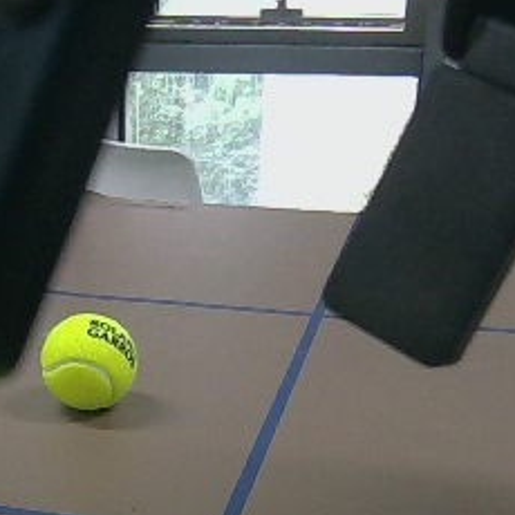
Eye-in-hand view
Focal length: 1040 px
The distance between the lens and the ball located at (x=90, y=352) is 71 cm.
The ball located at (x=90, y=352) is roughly 7 cm across.
